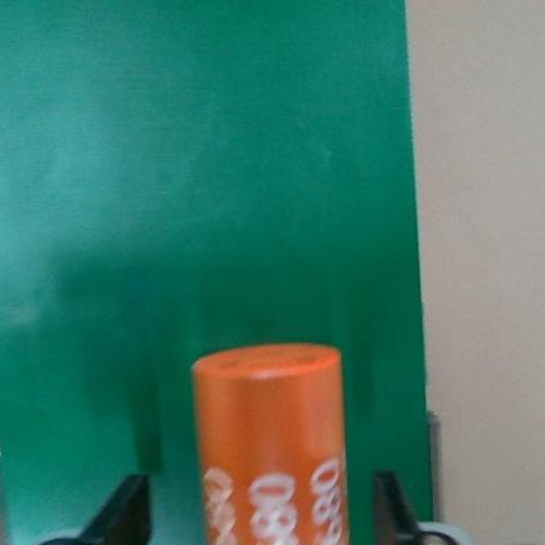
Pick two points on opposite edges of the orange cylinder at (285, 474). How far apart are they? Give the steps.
True span ≈ 4.1 cm
Endpoints: (201, 478), (345, 472)
Span in pixels = sqrt((345 - 201)^2 + (478 - 472)^2) = 144 px
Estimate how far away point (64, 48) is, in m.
0.147
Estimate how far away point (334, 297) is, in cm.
17.2
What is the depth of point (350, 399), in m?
0.177
